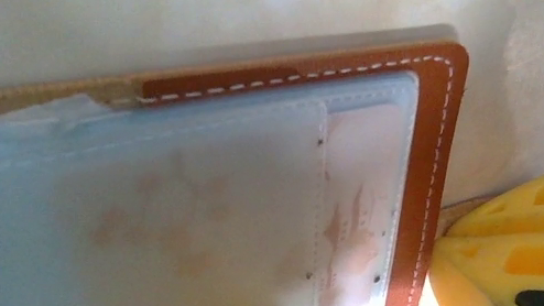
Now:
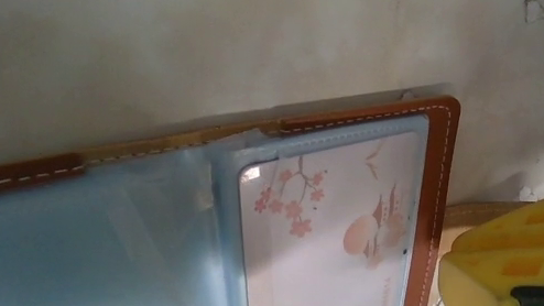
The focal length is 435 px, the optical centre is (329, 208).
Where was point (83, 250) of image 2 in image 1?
out of view
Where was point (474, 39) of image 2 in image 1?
out of view
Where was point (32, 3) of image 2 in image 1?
out of view
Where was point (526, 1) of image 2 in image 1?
out of view
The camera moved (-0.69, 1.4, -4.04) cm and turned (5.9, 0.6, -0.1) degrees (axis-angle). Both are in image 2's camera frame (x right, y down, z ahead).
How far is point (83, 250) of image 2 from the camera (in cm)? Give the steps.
Same point in image 1: out of view, so can't triangulate
Depth ≈ 8.6 cm
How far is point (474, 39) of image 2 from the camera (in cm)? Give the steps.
Same point in image 1: out of view, so can't triangulate
Depth ≈ 12.7 cm
